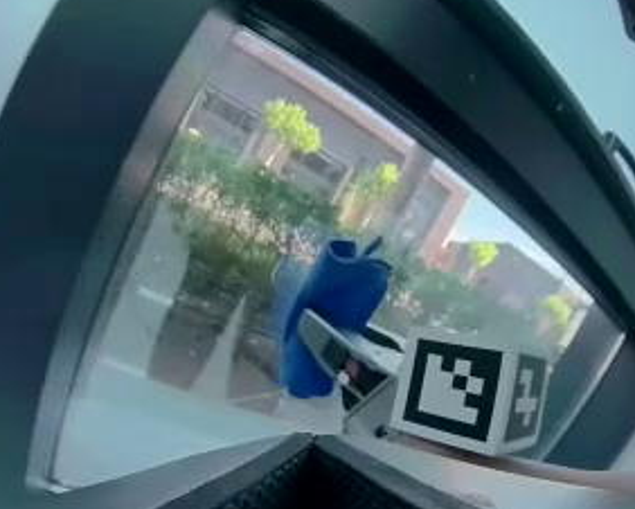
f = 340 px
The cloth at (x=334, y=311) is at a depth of 285 millimetres.
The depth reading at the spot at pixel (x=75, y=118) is 150 millimetres.
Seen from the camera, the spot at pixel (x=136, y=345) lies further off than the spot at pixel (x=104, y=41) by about 173 millimetres.
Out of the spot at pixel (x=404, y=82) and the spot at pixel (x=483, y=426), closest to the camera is the spot at pixel (x=483, y=426).
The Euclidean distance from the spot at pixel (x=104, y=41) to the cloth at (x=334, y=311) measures 248 millimetres.
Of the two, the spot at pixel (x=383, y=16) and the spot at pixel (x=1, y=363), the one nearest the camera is the spot at pixel (x=1, y=363).
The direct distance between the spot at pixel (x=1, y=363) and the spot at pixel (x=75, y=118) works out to 164 millimetres.
